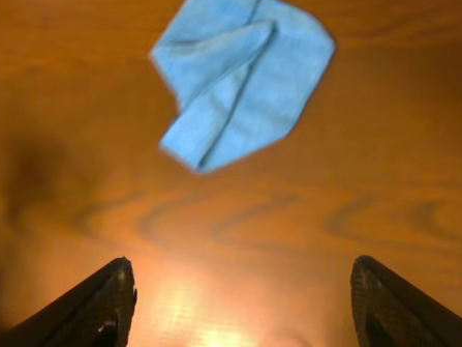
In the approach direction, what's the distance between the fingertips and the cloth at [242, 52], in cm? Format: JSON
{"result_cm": 36.3}
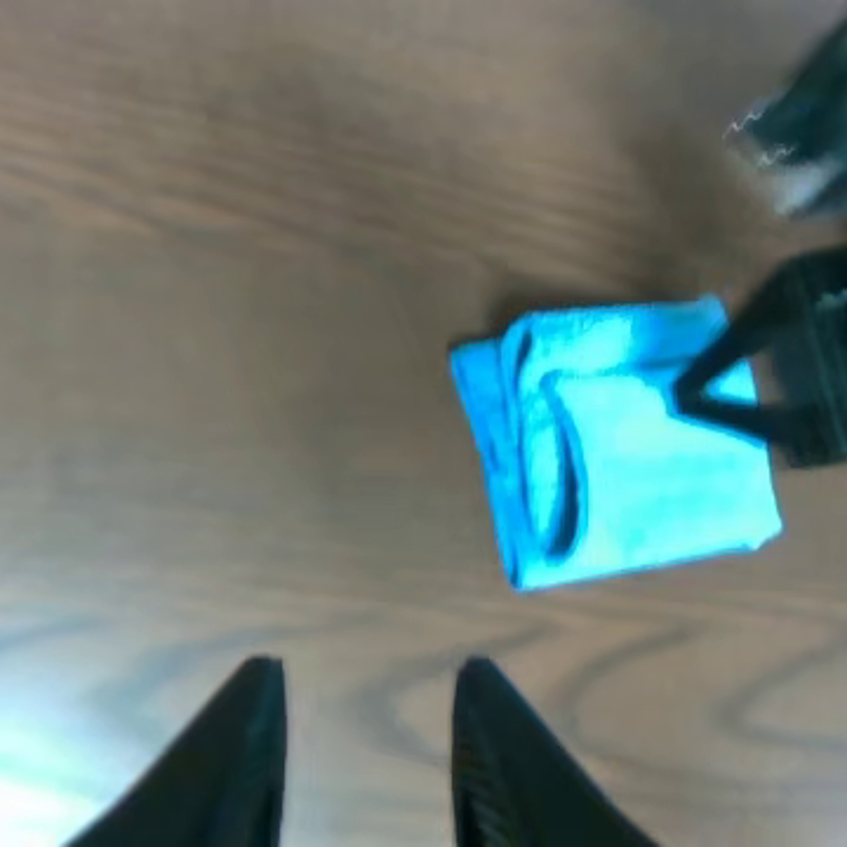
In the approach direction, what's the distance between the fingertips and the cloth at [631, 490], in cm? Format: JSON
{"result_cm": 24.3}
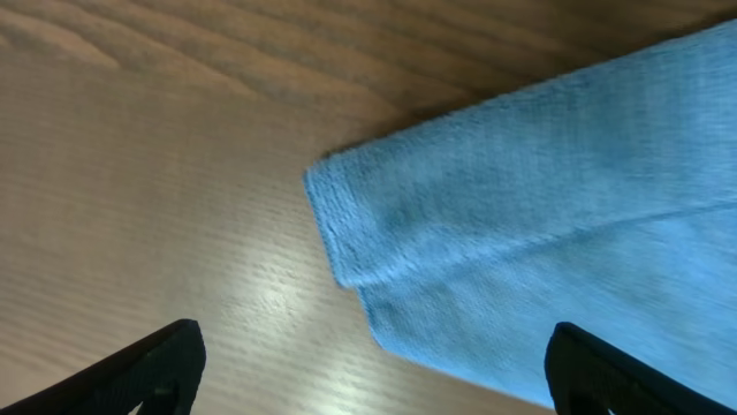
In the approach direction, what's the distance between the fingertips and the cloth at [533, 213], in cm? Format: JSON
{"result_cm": 8.7}
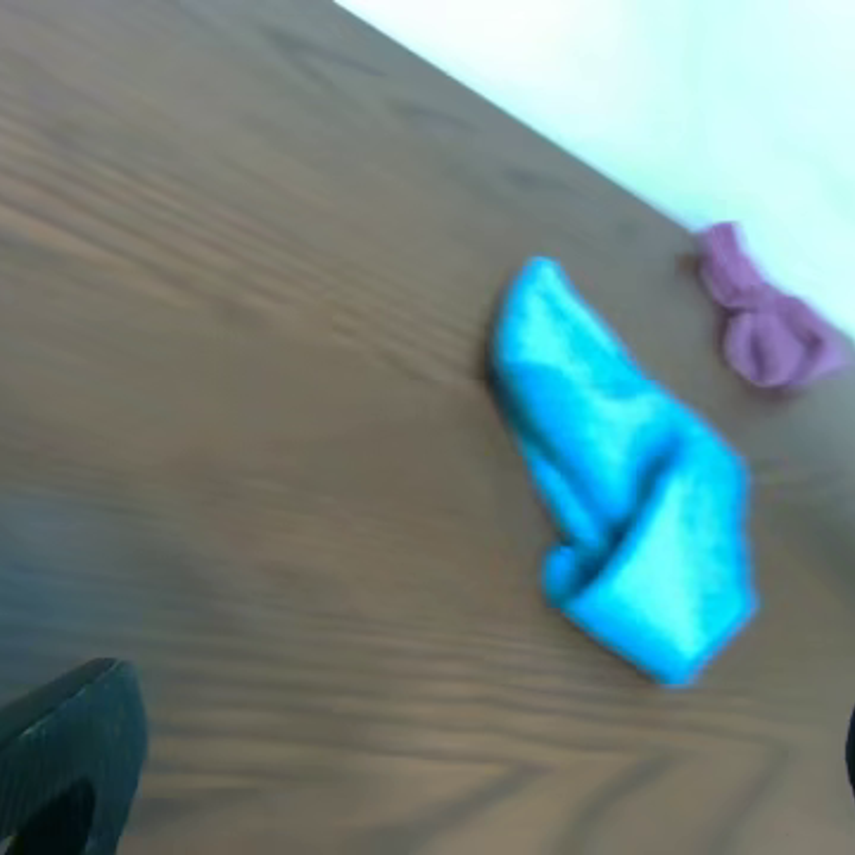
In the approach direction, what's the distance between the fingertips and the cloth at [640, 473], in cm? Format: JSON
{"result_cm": 27.5}
